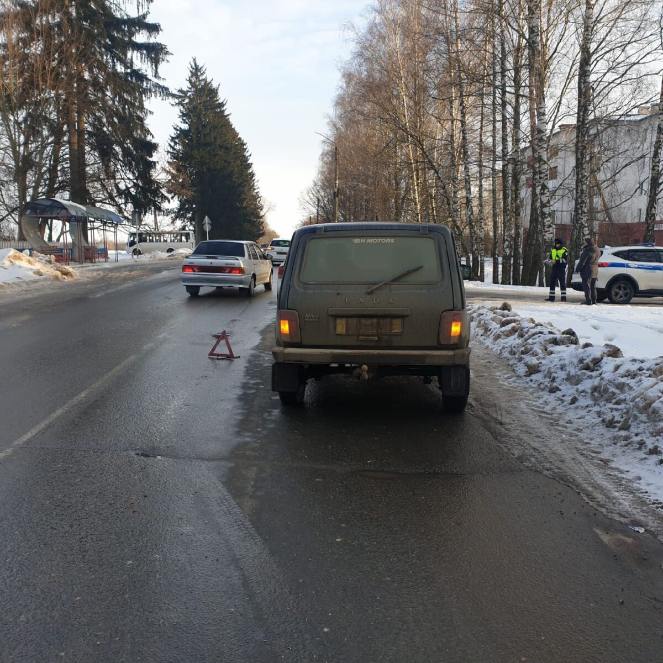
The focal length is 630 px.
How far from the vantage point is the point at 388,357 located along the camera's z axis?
589 cm

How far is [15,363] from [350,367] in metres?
4.87

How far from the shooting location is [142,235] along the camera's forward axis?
53531mm

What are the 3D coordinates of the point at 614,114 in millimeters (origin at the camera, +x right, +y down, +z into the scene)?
(9405, -7203, 20891)

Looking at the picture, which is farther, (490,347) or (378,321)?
(490,347)

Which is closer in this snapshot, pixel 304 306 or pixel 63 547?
pixel 63 547

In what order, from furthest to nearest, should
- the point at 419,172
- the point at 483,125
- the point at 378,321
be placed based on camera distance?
the point at 419,172 → the point at 483,125 → the point at 378,321

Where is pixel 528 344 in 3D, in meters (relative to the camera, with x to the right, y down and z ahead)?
(2.82, 0.19, 9.01)

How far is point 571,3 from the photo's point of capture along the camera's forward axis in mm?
20688

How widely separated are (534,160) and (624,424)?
1618 cm

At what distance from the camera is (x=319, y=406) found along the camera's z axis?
21.7ft

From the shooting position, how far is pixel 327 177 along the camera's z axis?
6506 centimetres

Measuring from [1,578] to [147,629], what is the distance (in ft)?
3.02

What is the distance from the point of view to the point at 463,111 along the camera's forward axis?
904 inches

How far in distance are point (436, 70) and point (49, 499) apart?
2242cm

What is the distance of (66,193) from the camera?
38031mm

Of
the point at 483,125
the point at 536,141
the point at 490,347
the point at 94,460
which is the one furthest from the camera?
the point at 483,125

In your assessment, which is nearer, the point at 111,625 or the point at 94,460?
the point at 111,625

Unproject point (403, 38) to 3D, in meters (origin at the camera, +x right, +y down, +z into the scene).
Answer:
(3.46, -14.03, 30.16)

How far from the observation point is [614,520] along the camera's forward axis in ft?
13.0

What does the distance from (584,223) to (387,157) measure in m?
13.0

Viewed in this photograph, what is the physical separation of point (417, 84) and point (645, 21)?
30.5ft

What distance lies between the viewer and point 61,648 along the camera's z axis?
259cm
